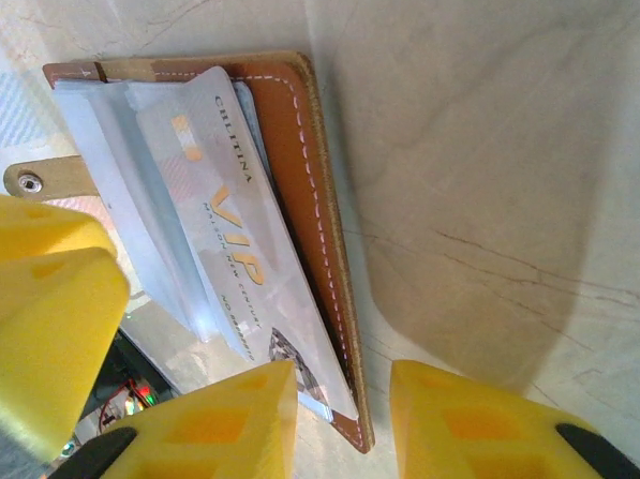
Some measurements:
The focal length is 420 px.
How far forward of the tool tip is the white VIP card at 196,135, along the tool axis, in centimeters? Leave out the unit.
2.6
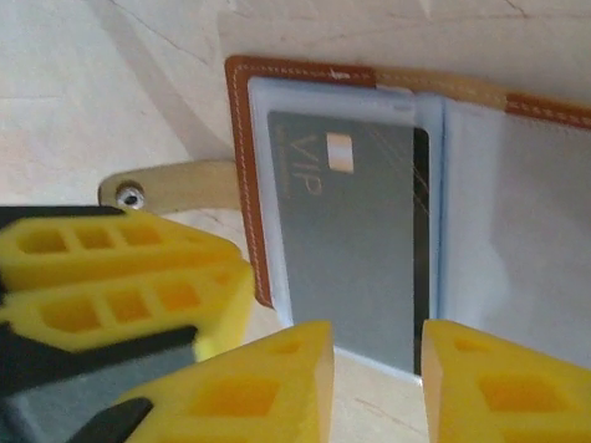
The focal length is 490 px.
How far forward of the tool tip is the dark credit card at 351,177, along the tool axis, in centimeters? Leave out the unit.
5.9
